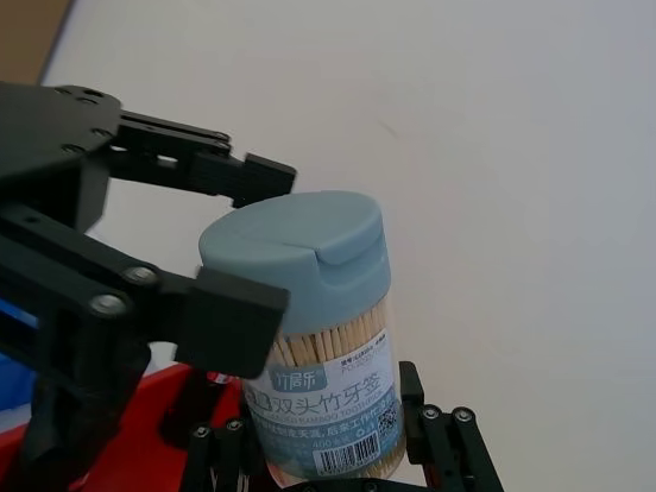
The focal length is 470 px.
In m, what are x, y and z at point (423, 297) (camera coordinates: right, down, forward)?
(0.095, 0.051, 0.468)

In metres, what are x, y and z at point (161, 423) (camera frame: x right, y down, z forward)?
(-0.157, 0.167, 0.436)

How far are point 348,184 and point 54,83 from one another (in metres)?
0.573

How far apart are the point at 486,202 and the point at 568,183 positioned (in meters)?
0.070

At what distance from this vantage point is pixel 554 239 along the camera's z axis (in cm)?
41.4

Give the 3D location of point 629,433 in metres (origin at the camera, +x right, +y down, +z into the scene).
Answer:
(0.246, 0.153, 0.387)

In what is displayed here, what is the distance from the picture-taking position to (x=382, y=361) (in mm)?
118

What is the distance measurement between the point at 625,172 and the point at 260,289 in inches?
15.88

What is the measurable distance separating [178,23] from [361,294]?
64.0 centimetres

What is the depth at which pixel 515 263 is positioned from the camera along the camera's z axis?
429 millimetres

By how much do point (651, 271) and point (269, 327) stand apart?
1.317 feet

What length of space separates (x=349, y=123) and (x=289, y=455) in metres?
0.429

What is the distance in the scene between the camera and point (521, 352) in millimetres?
426

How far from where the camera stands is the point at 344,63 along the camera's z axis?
1.672ft

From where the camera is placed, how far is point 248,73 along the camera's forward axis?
568 mm

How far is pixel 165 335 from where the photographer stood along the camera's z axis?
95 mm

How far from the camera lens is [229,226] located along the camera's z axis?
115 mm

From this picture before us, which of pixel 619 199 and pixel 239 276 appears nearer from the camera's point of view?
pixel 239 276

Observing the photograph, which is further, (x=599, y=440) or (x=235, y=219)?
(x=599, y=440)

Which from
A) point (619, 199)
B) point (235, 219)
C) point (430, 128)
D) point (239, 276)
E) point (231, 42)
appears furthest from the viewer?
point (231, 42)

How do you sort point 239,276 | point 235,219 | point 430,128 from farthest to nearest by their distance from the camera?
1. point 430,128
2. point 235,219
3. point 239,276

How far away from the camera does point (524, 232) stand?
1.397ft

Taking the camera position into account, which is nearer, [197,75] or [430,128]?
[430,128]
